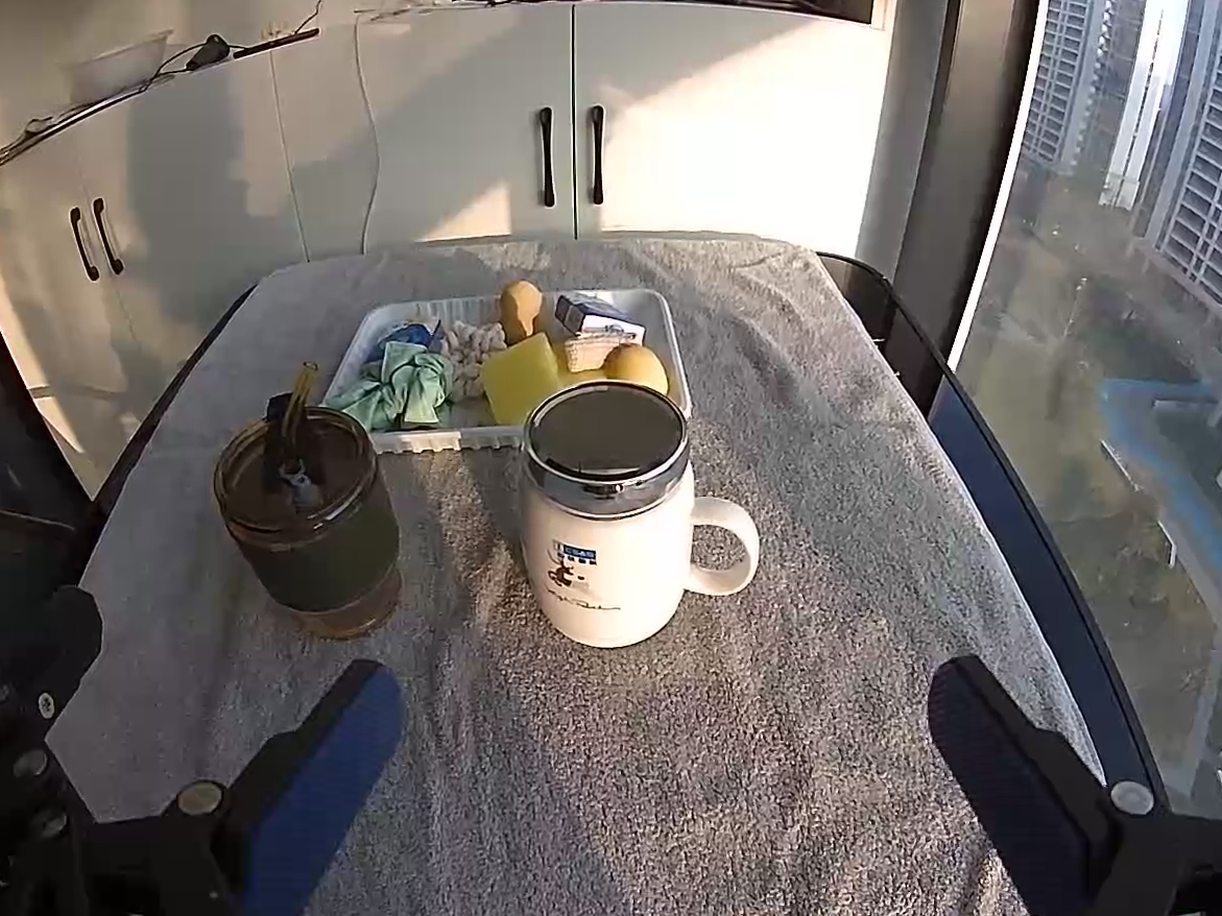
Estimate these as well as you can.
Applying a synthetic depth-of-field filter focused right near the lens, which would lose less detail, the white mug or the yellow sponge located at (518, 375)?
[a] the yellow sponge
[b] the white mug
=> b
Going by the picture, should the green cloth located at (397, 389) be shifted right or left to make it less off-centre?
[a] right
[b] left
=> a
